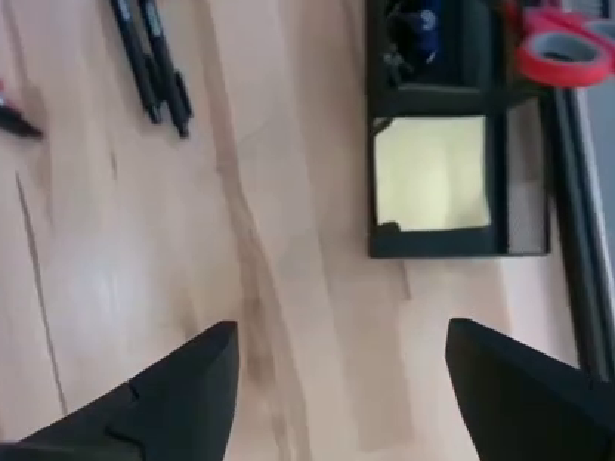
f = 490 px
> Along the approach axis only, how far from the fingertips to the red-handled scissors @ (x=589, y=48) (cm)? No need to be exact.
15cm
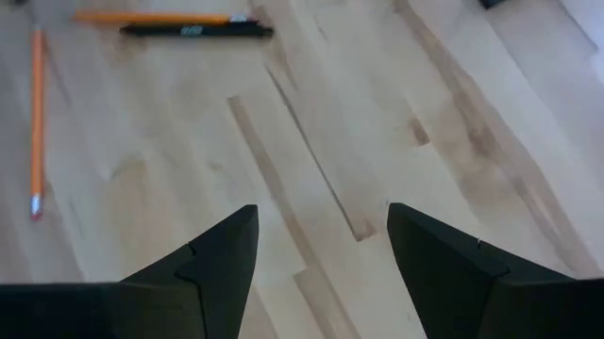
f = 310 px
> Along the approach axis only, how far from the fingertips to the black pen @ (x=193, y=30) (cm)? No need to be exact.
20cm
